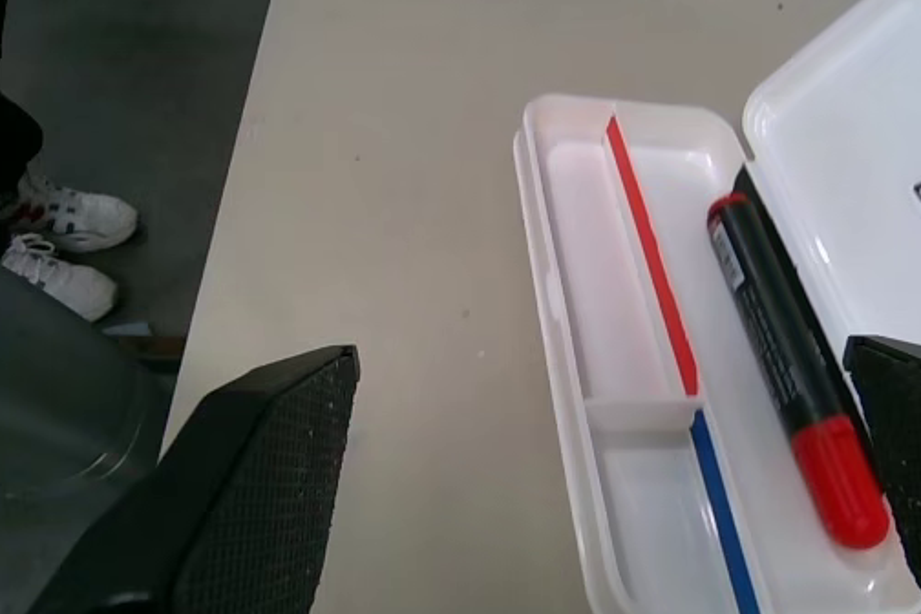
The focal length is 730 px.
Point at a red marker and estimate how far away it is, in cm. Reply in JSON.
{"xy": [792, 377], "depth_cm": 22.9}
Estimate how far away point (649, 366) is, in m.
0.236
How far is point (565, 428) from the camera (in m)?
0.210
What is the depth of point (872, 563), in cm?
20.3
